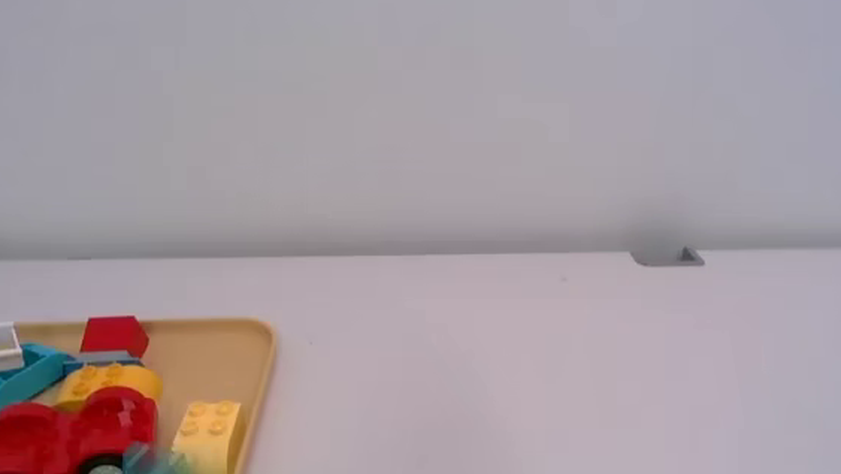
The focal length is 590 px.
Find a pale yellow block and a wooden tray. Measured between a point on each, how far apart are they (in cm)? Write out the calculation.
Pale yellow block: pixel (209, 441), depth ≈ 33.0 cm
Wooden tray: pixel (205, 346), depth ≈ 43.7 cm
Offset across the image ≈ 6.6 cm
Depth offset = 43.7 - 33.0 = 10.7 cm
Straight-line distance = √(offset across the image² + depth offset²) = √(6.6² + 10.7²) = 12.6 cm
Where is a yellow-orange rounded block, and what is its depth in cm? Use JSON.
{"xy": [109, 382], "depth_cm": 36.7}
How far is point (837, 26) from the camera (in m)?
0.504
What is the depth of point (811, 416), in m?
0.381
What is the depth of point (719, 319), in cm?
47.3
